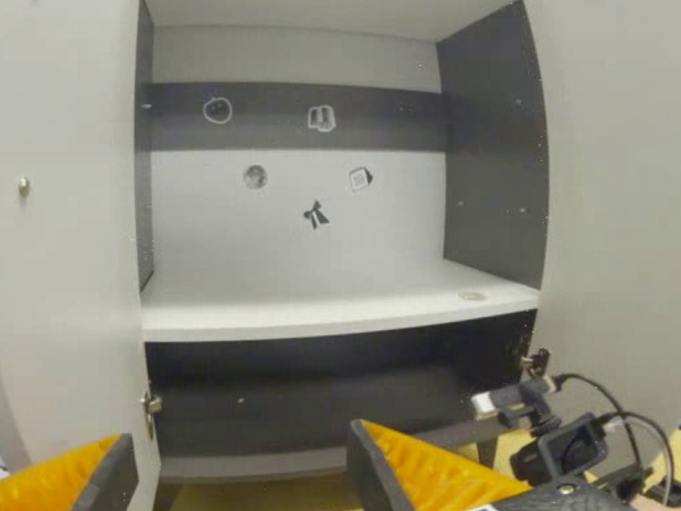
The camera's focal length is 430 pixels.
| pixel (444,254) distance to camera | 0.709 meters |
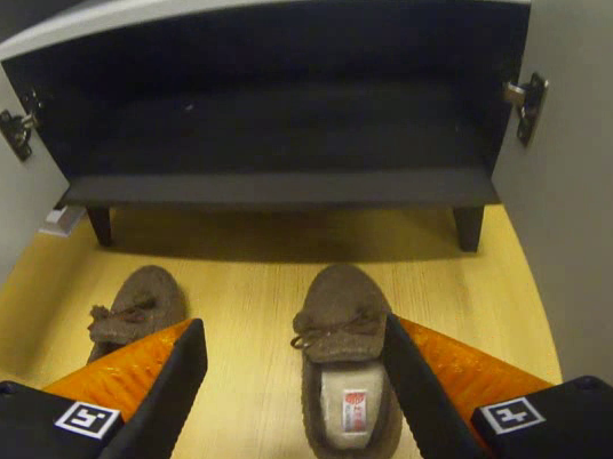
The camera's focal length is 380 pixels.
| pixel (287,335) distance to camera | 0.354 meters |
